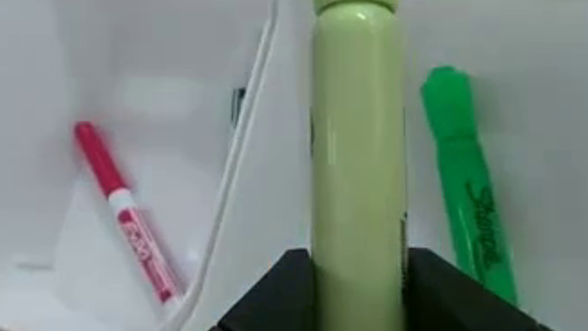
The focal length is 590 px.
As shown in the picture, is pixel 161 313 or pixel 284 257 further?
pixel 161 313

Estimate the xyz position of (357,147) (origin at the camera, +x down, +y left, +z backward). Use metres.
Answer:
(-0.003, -0.010, -0.096)

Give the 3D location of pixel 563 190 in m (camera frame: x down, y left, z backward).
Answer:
(0.009, -0.091, -0.196)

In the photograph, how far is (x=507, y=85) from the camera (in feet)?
0.697

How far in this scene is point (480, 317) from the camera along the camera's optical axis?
0.075m

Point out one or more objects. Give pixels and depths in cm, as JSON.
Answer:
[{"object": "red marker", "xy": [125, 216], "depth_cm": 27.0}, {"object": "pale green marker", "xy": [355, 190], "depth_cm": 9.4}, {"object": "bright green marker", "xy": [464, 214], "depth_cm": 19.1}]

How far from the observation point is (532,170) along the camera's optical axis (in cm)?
20.2

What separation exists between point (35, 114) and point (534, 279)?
0.751 feet

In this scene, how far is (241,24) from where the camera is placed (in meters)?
0.274

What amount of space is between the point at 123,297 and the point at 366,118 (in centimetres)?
20.9

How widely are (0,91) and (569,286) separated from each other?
0.243 metres

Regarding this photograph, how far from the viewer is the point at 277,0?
20.2 cm

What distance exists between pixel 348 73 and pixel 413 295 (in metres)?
0.037

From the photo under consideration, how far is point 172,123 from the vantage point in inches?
11.13

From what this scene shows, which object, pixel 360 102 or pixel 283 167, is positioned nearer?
pixel 360 102

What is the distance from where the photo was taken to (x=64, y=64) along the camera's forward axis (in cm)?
29.0

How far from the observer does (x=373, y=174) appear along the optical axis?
95 mm

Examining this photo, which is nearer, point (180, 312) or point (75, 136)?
point (180, 312)
